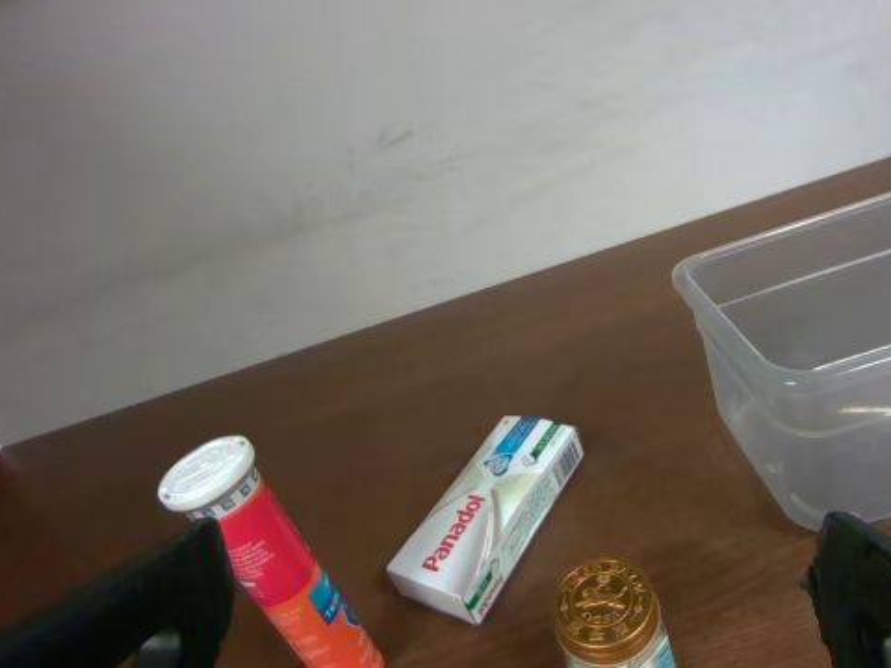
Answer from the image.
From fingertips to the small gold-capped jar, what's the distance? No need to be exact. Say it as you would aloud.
one hundred thirty-three millimetres
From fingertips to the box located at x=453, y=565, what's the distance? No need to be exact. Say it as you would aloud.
two hundred ten millimetres
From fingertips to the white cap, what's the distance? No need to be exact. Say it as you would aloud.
one hundred fifty-two millimetres
